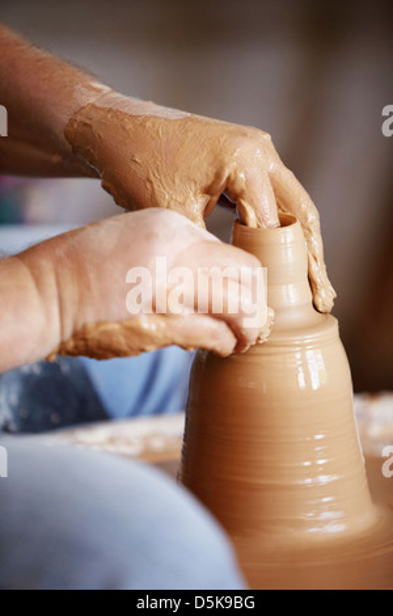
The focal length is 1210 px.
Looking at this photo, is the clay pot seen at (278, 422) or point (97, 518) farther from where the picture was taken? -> The clay pot seen at (278, 422) is farther.
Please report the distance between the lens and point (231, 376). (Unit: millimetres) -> Roughly 642 mm from the viewpoint.
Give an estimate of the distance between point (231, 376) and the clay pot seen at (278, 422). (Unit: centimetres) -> Looks like 3.5 cm.
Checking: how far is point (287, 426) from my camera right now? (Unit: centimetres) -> Maybe 63.5 cm.
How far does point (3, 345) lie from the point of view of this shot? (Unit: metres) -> 0.533 m or so.
